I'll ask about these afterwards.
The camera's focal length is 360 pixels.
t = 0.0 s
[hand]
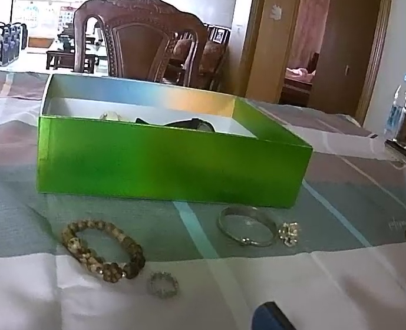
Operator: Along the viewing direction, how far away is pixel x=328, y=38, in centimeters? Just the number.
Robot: 336.2
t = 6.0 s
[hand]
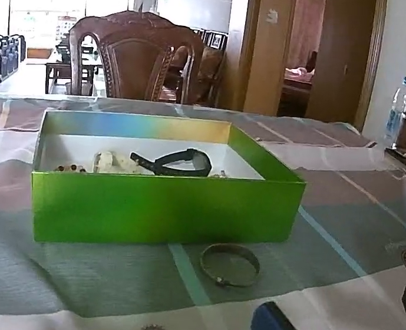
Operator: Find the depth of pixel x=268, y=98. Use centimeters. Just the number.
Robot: 254.5
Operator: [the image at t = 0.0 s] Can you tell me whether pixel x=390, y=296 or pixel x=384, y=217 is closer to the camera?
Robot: pixel x=390, y=296
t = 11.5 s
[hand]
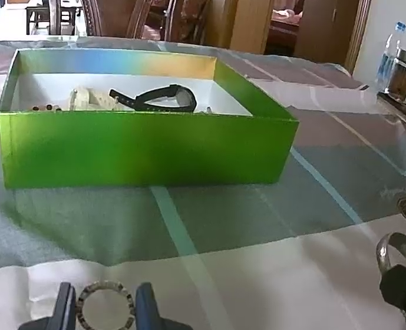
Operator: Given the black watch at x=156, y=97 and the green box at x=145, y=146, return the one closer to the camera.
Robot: green box
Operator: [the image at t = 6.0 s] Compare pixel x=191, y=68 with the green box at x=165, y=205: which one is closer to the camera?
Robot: green box at x=165, y=205
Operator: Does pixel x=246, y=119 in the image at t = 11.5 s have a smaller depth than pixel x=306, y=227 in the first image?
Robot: Yes
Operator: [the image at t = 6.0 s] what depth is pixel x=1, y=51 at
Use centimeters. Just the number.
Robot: 420.0
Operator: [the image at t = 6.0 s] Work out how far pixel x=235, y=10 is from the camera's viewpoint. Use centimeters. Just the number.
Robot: 252.7
